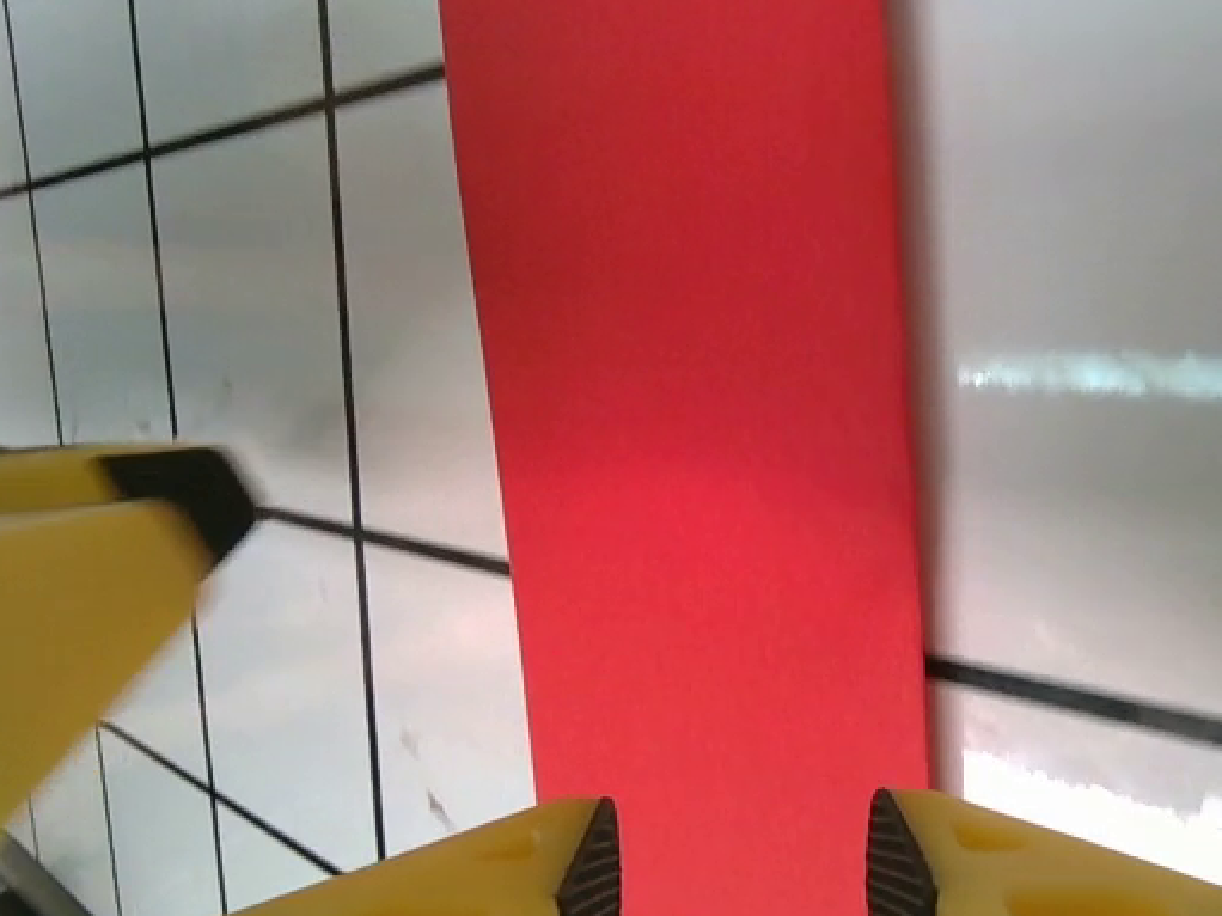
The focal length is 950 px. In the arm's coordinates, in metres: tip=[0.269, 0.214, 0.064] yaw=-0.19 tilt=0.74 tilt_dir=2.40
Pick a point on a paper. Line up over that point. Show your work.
Paper: at (699, 458)
Spot straight below the gripper: (976, 697)
Gap right in the image ~ -0.048 m
Gap up in the image ~ 0.034 m
Image right, in the arm's axes = (cos(yaw), sin(yaw)) = (cos(-0.19), sin(-0.19)) = (0.982, -0.189)
Image up, in the arm's axes = (-sin(yaw), cos(yaw)) = (0.189, 0.982)
Move = gap right * image right + gap up * image up = -0.048 * (0.982, -0.189) + 0.034 * (0.189, 0.982) = (-0.041, 0.042) m
Goal = tip + move = (0.269, 0.214) + (-0.041, 0.042) = (0.228, 0.256) m
Length of the move = sqrt((-0.041)**2 + 0.042**2) = 0.059 m
Lined up before moving (within 0.02 m)? 0.059 >= 0.02, so no
